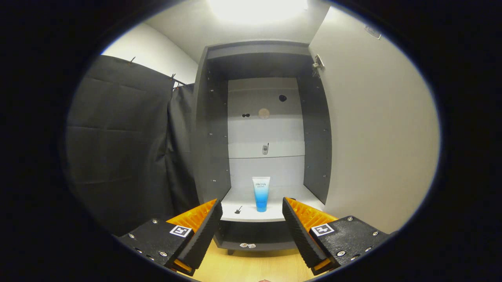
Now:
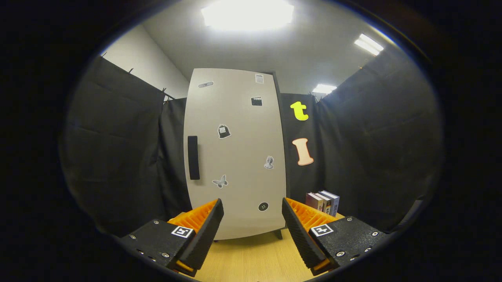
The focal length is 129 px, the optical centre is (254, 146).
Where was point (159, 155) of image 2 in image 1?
[168, 147]
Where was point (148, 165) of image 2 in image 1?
[154, 160]
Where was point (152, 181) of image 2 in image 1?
[159, 178]
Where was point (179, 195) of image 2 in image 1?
[190, 191]
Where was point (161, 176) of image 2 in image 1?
[170, 172]
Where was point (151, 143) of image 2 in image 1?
[158, 135]
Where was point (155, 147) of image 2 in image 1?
[162, 139]
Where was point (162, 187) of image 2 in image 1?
[171, 184]
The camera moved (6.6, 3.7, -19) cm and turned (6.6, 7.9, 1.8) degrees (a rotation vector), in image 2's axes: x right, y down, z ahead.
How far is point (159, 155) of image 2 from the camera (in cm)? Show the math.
Match in image 1: (168, 147)
Lens distortion: too large to triangulate
Depth ≈ 95.3 cm
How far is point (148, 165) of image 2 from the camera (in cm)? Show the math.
Match in image 1: (154, 160)
Lens distortion: too large to triangulate
Depth ≈ 79.4 cm
